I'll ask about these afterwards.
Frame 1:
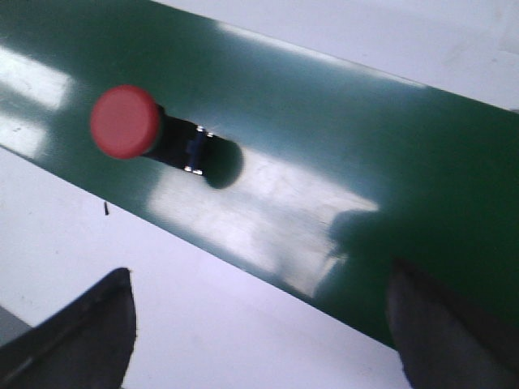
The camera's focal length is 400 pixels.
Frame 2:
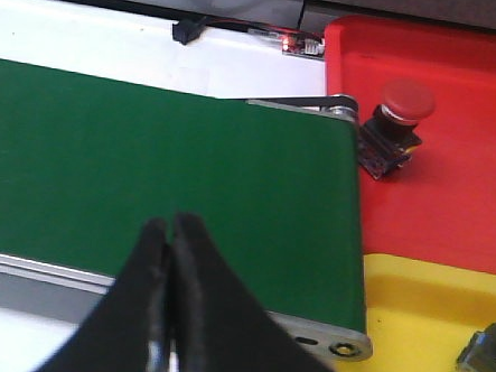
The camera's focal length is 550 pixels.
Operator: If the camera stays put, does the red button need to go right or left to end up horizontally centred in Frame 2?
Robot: left
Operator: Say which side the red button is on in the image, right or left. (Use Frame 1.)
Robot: left
